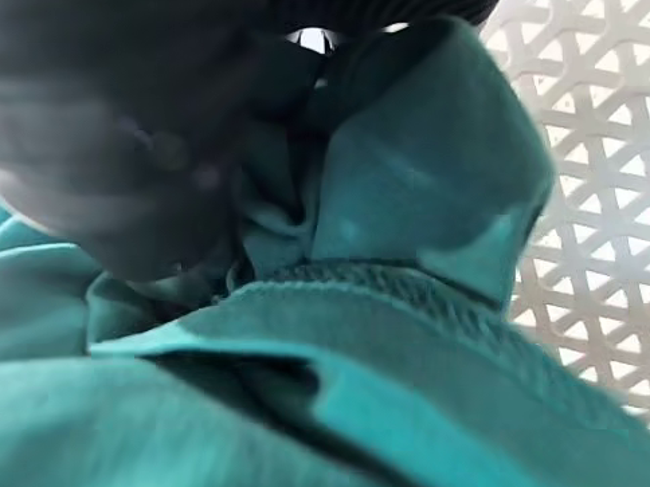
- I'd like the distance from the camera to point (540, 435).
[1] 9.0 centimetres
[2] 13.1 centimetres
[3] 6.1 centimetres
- [3]
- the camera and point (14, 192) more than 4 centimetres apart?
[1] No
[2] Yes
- [2]
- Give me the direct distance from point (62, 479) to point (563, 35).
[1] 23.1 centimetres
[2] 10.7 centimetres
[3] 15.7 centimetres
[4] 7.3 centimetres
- [1]
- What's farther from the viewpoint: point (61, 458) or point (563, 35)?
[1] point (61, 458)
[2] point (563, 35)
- [2]
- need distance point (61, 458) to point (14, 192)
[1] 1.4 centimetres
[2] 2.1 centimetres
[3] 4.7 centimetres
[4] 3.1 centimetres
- [3]
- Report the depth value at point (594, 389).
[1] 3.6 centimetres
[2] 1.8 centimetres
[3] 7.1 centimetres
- [3]
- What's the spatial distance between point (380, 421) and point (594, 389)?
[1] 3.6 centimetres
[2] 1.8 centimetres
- [1]
